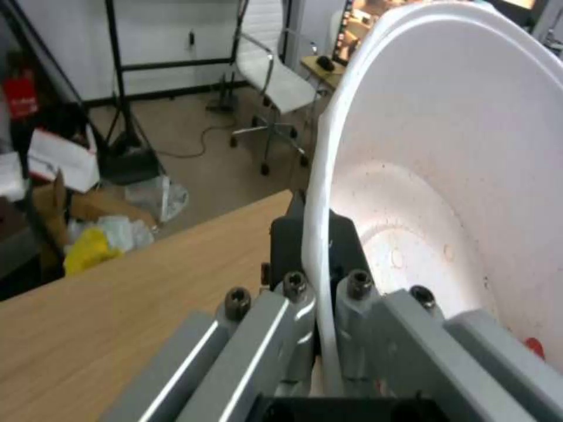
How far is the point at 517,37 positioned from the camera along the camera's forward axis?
0.188 metres

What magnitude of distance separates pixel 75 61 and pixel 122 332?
8.081 ft

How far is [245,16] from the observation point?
6.827 feet

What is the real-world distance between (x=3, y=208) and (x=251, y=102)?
2.531 m

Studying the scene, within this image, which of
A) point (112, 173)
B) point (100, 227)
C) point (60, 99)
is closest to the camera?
point (100, 227)

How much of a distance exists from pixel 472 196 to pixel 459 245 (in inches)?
1.29

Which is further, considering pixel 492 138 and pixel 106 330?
pixel 106 330

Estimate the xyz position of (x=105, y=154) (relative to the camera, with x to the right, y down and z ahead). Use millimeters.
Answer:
(-1160, -279, 1865)

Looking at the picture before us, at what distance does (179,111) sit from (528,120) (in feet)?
9.208

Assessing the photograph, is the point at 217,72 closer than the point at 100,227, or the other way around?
the point at 100,227

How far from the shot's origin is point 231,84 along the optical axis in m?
3.017

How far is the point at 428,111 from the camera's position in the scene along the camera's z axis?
0.711 ft

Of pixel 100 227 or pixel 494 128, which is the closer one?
pixel 494 128

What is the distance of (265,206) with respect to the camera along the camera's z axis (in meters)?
0.742

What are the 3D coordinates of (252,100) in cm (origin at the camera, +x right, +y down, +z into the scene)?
(-31.5, -90.7, 311.4)

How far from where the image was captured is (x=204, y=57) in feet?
9.383

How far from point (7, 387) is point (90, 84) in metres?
2.507

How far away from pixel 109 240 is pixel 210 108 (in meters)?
1.716

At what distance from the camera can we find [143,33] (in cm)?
242.6

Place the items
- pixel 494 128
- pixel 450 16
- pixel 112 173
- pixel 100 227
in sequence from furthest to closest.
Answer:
pixel 112 173 → pixel 100 227 → pixel 494 128 → pixel 450 16

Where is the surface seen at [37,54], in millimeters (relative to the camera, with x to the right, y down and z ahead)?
(-1722, -827, 1985)

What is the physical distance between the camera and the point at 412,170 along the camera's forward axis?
9.28 inches

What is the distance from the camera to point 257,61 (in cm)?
206.5
